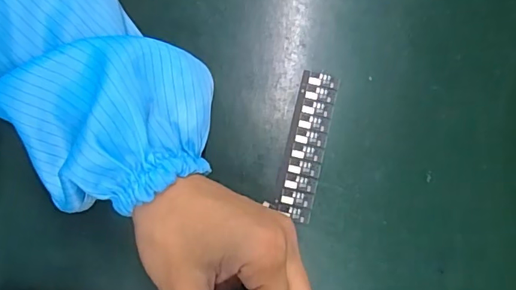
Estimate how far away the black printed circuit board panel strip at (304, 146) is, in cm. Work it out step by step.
Edge pixels: (323, 72), (289, 217)
Actual span ≈ 9.7 cm
Span in pixels = sqrt((323 - 289)^2 + (217 - 72)^2) = 149 px
Focal length ≈ 470 px
Distance from the camera = focal length * actual span / span in pixels = 470 * 9.7 / 149 = 30.6 cm
